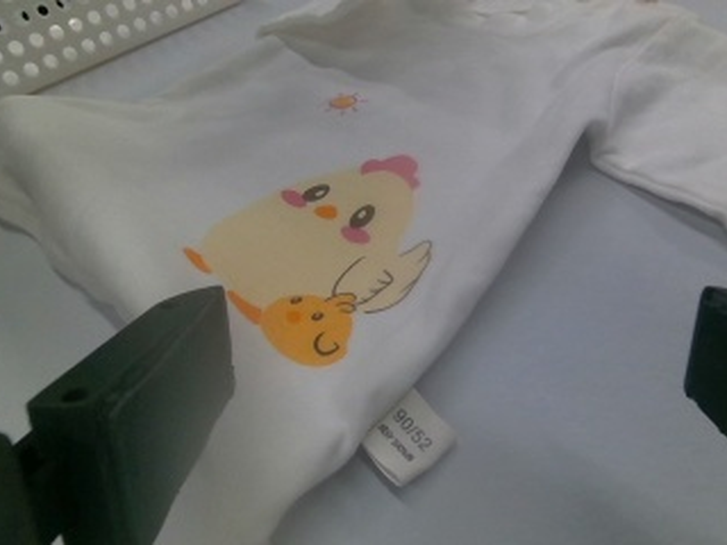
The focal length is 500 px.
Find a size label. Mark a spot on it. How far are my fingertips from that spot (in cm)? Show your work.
Where the fingertips would meet: pixel (451, 300), depth ≈ 11.2 cm
Size label: pixel (410, 437), depth ≈ 13.9 cm
Ahead = object depth - fingertip depth = 13.9 - 11.2 = 2.7 cm
Right of the fingertips ≈ -1.0 cm
Down from the fingertips ≈ 4.0 cm
Total distance = √(ahead² + right² + down²) = √(2.7² + (-1.0)² + 4.0²) = 4.9 cm
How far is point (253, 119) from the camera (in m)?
0.283
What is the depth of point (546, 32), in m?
0.286
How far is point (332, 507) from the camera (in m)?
0.135
